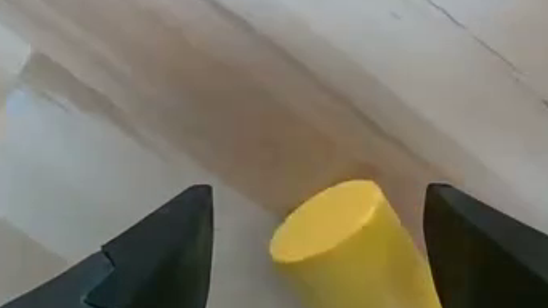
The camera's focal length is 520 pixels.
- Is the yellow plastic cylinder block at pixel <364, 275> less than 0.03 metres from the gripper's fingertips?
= Yes.
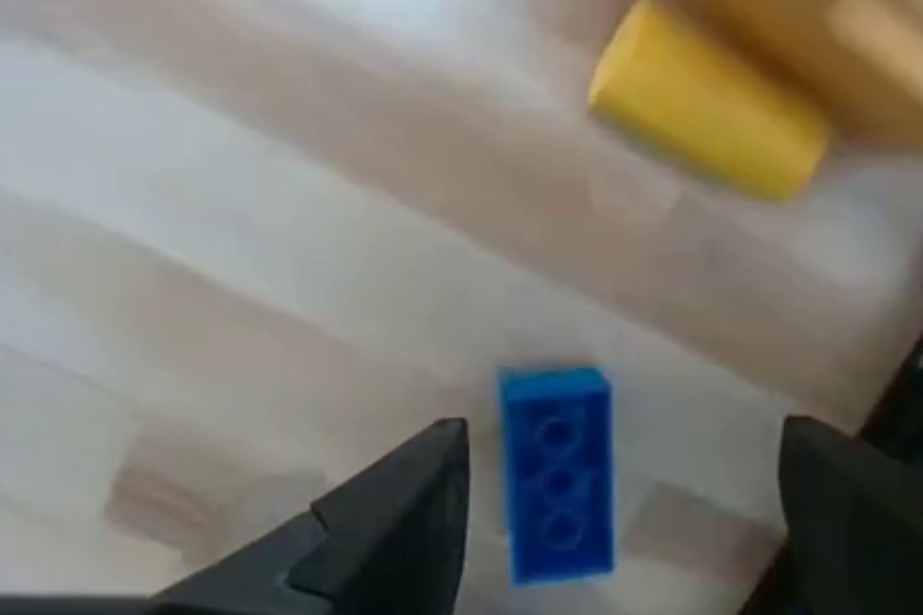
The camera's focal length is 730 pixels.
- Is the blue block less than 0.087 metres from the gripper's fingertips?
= No.
